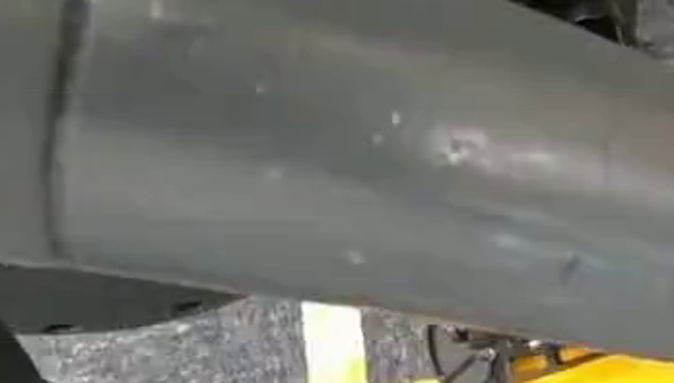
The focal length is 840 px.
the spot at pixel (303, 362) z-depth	31.3 in
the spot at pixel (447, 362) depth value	27.1 in
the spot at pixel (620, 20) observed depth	10.7 in
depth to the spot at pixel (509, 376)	25.8 in
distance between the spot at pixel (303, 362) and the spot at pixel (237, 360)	3.0 in
